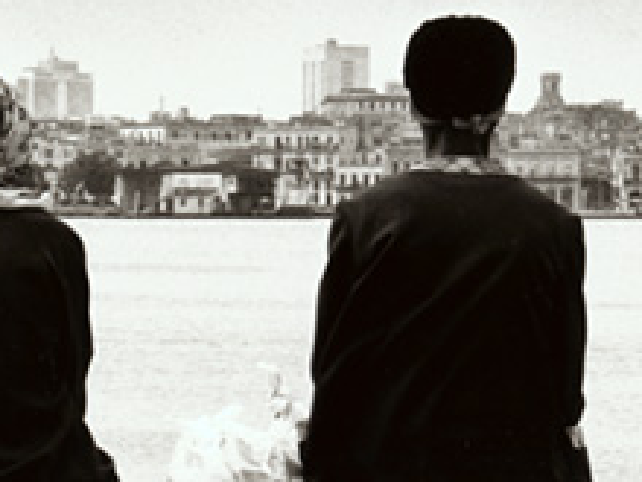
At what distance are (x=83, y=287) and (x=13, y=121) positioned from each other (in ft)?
1.22

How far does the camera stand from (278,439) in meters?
5.28

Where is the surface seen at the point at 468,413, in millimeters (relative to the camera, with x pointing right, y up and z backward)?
(282, -329, -5324)

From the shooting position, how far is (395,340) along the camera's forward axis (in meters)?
5.34

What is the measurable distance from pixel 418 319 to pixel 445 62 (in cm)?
57

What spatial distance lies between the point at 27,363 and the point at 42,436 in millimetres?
149

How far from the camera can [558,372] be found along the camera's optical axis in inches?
211

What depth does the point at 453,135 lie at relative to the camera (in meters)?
5.57

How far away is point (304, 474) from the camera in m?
5.40

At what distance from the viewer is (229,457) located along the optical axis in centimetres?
511

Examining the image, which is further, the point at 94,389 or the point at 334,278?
the point at 94,389

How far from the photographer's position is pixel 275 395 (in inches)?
221

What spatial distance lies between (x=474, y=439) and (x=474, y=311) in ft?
0.80

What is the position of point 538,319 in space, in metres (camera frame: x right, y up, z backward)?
(0.42, -0.15, -5.33)

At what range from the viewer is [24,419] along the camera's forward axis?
549 centimetres

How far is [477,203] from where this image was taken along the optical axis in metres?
5.40

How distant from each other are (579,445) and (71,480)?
1.00 m

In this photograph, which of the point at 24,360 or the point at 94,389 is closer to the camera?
the point at 24,360

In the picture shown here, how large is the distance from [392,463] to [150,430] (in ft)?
107

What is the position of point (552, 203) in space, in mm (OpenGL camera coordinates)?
(444, 72, -5356)

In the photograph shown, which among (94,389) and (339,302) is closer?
(339,302)
